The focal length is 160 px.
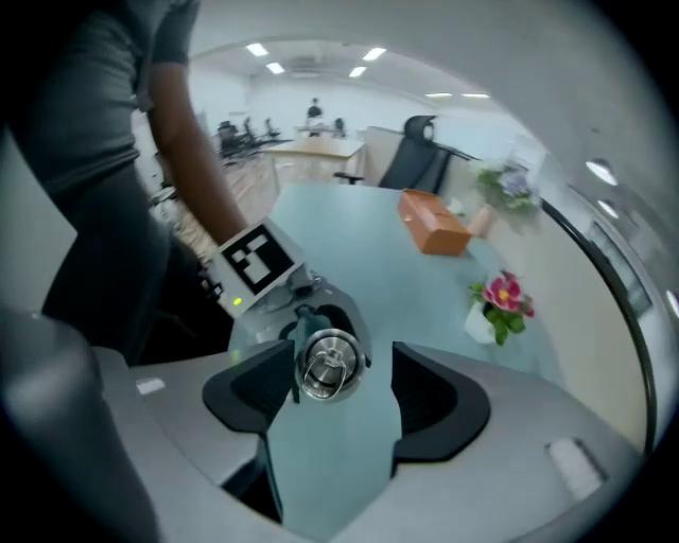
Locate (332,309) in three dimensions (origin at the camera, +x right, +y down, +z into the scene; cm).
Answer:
(-1.0, 5.3, 18.9)

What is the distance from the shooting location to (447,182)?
706 mm

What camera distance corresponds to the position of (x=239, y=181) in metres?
2.625

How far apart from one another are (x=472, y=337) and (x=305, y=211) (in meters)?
0.562

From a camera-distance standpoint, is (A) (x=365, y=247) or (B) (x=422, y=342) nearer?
(B) (x=422, y=342)

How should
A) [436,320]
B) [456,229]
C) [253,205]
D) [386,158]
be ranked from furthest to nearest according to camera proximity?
[253,205], [386,158], [456,229], [436,320]

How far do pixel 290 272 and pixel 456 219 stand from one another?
53.4 centimetres

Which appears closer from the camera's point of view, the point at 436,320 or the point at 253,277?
the point at 253,277

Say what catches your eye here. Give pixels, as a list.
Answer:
- steel lid (332,366)

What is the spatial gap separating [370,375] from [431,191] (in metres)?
0.950

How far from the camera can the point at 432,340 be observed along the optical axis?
0.261 meters

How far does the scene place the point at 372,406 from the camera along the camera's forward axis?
188 millimetres

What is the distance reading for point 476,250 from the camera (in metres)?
0.469

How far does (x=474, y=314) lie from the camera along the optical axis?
0.254 m

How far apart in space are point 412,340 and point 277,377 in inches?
10.37

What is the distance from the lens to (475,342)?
25.9cm

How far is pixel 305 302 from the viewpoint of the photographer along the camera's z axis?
0.175 meters

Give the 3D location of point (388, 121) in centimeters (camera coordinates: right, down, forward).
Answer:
(143.8, -432.1, 371.3)
